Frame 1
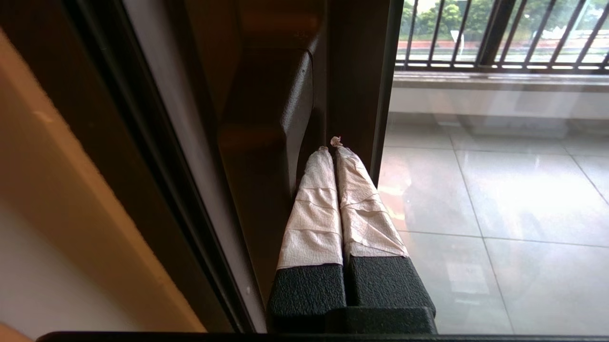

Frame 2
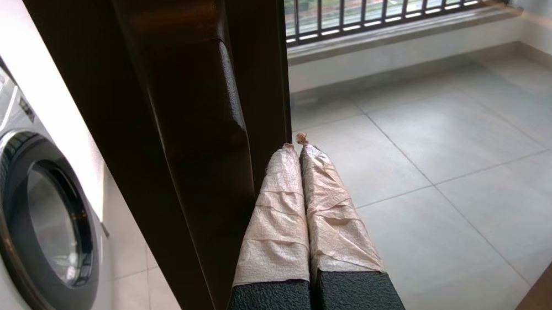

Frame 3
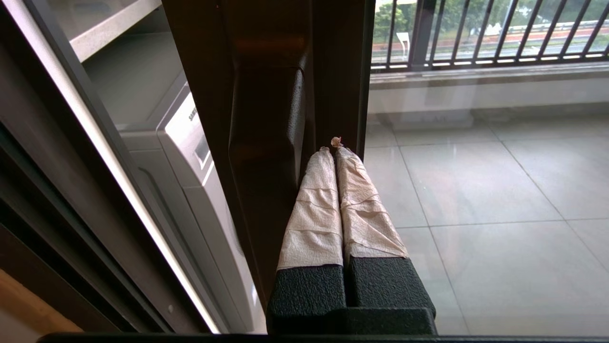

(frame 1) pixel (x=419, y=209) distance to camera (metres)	1.4
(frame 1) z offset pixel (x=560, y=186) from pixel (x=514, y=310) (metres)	0.3
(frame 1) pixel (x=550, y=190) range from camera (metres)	1.4
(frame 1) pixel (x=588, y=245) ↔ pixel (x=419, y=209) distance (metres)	0.6
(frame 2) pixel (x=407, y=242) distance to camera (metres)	1.3
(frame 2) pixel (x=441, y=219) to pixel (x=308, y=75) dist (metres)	0.9
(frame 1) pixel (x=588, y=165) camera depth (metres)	1.5
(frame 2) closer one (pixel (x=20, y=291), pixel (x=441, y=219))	pixel (x=20, y=291)
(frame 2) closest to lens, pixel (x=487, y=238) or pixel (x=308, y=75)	pixel (x=487, y=238)
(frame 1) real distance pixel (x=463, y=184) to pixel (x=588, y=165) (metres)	0.6
